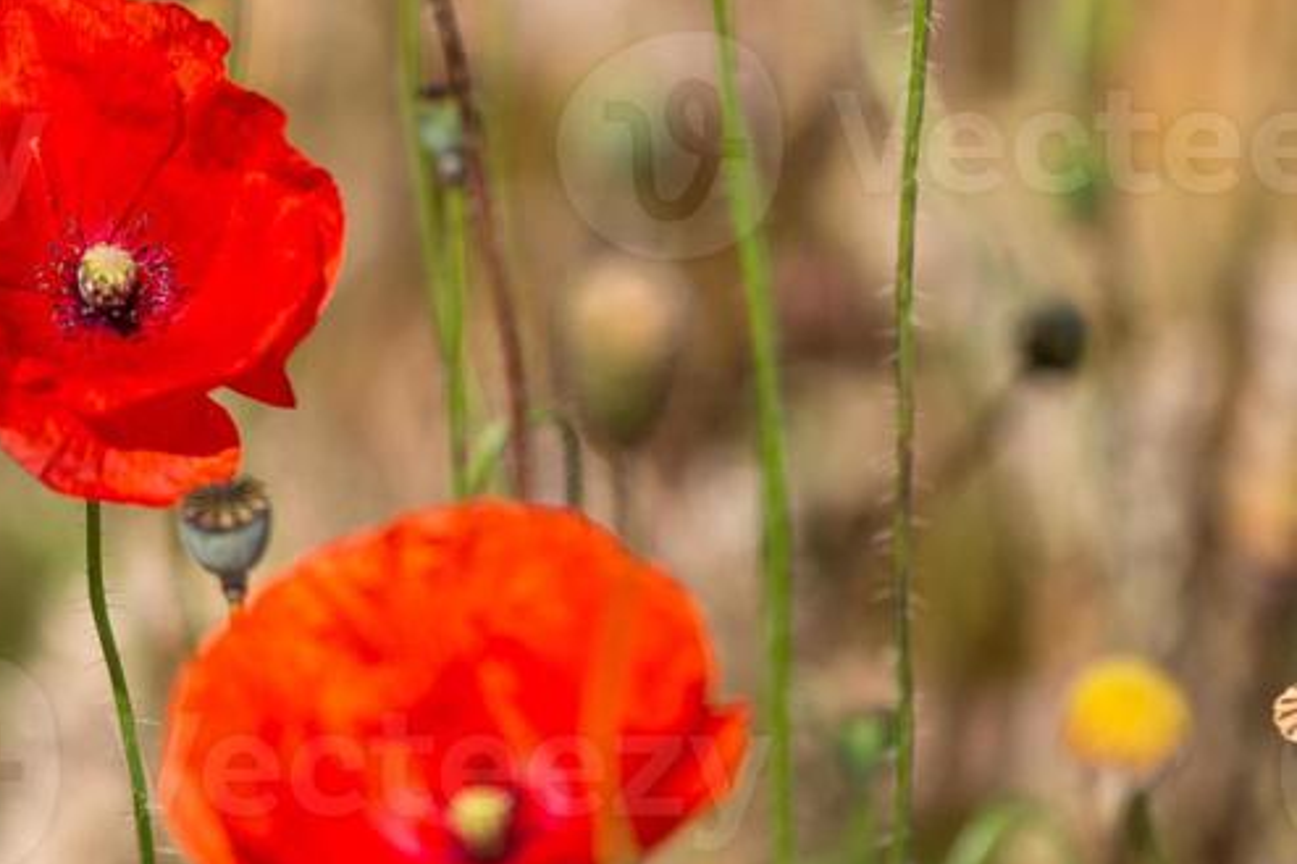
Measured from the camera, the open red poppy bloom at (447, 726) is 22.0 inches away.
